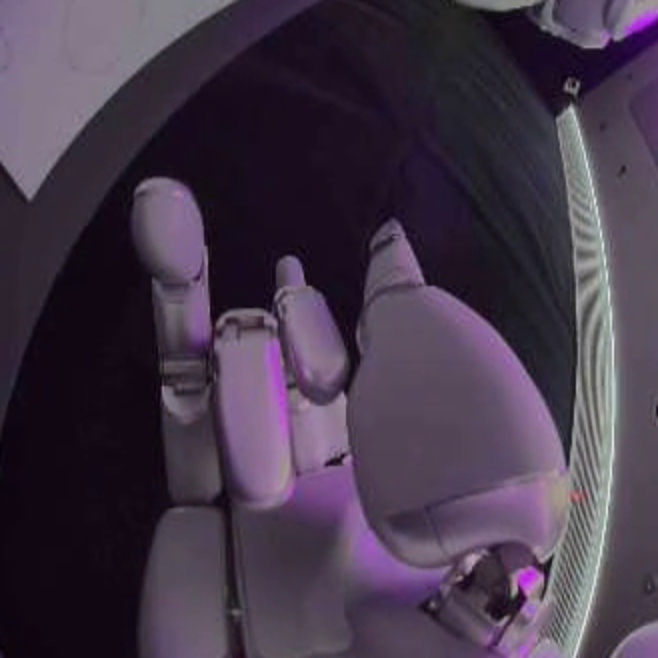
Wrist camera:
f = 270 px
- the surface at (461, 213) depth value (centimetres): 87.3
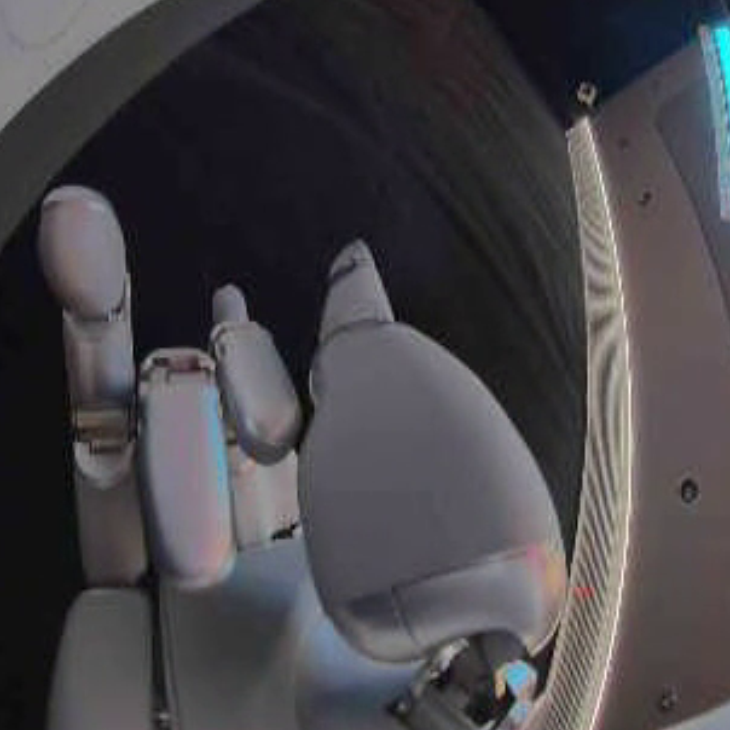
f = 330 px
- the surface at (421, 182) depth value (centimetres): 96.3
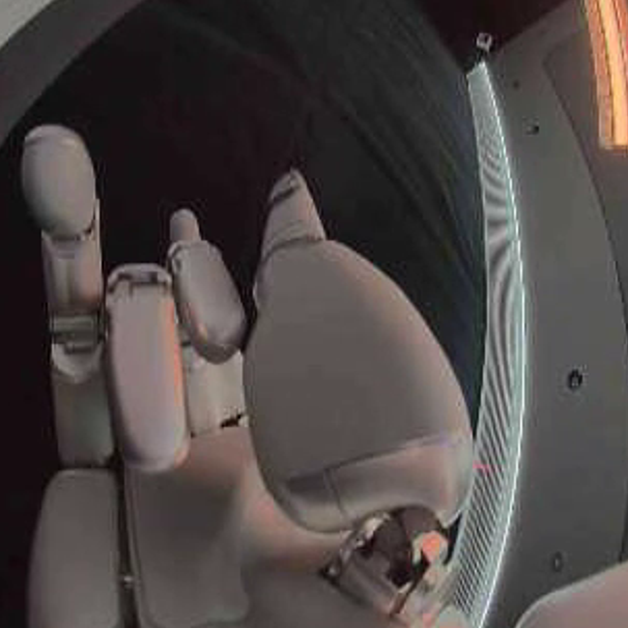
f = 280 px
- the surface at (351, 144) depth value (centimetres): 91.6
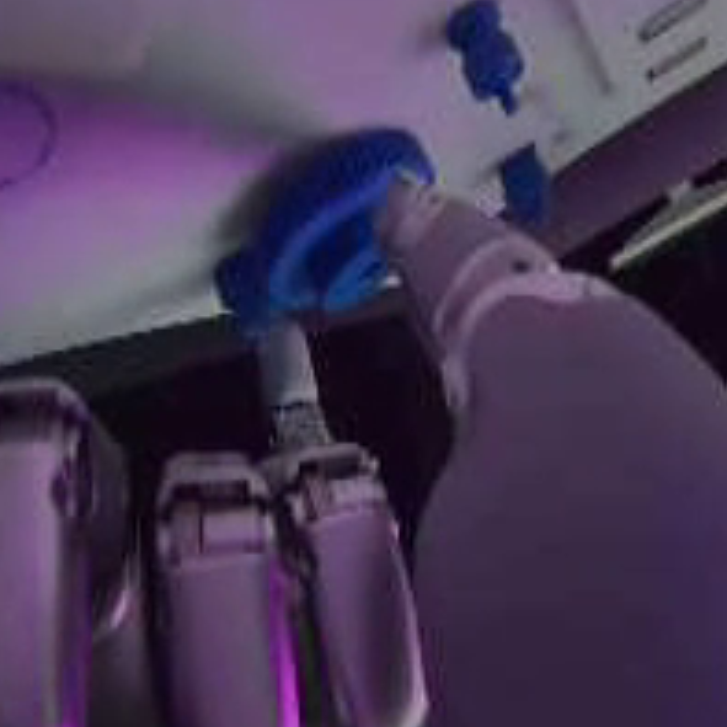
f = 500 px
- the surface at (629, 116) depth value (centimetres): 20.7
